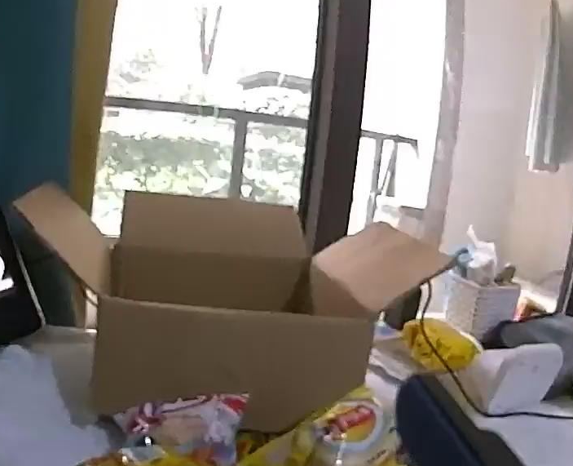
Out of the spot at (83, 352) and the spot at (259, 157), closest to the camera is the spot at (83, 352).
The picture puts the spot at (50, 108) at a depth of 53.9 centimeters.
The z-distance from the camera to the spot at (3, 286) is 53.6 centimeters.
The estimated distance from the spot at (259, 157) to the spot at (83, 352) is 44.3 centimeters.
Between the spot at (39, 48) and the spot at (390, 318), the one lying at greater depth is the spot at (390, 318).
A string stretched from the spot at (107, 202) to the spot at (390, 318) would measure 48.4 centimeters.
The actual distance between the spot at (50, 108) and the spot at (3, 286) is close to 22.7 centimeters.
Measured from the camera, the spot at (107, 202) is 75.7 centimeters away.
